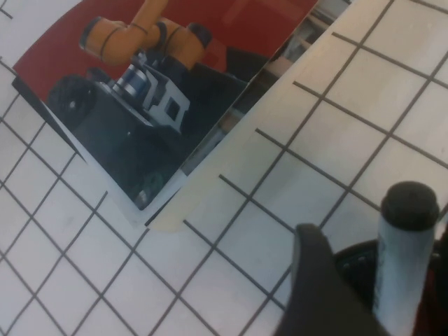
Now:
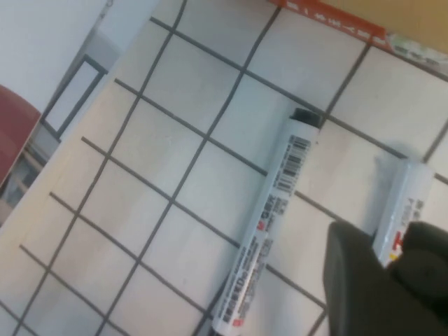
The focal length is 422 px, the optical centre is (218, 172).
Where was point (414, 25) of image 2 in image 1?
out of view
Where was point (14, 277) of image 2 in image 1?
[246, 157]
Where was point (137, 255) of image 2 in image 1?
[388, 130]
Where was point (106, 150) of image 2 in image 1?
[358, 41]
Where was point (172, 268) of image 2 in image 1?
[430, 140]
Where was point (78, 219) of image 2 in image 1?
[323, 102]
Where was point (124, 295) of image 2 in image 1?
[371, 167]
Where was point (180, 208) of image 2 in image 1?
[440, 85]
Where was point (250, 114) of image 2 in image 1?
out of view
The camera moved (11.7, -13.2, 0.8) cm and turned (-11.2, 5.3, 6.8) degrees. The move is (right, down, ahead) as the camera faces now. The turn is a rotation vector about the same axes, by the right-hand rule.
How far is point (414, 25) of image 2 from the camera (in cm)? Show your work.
Match in image 1: out of view, so can't triangulate
Depth: about 18.5 cm
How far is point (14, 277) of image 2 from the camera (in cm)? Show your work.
Match in image 1: (246, 157)
Lens distortion: small
Without the rotation = (246, 157) rotated by (11.2, -5.3, -6.8) degrees = (200, 72)
Disparity in y = 72 - 277 = -205 px
Pixels from centre = 72 - 172 = -100 px
Depth = (focal length * move down - pixels from centre * move ahead) / disparity = (422 * (-13.2) - (-100) * 0.8) / (-205) = (-5570.4 - (-80)) / (-205) = -5490.4 / (-205) = 26.8 cm
